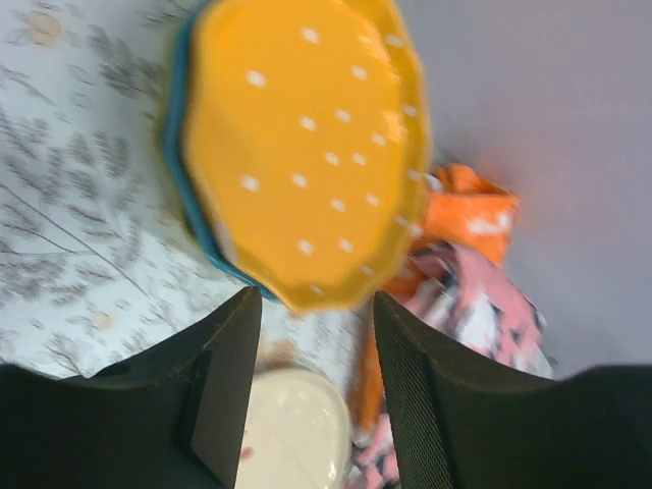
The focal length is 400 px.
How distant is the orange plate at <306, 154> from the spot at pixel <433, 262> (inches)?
6.1 inches
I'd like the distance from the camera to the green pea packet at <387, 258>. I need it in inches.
not found
